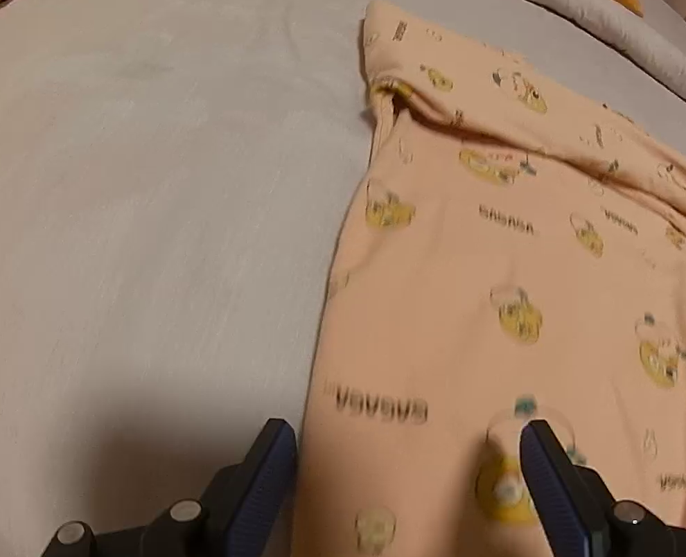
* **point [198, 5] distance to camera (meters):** 0.26
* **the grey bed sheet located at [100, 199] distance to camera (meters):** 0.15
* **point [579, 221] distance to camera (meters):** 0.21
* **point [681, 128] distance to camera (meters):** 0.41
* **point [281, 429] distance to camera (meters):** 0.10
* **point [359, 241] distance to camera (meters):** 0.16
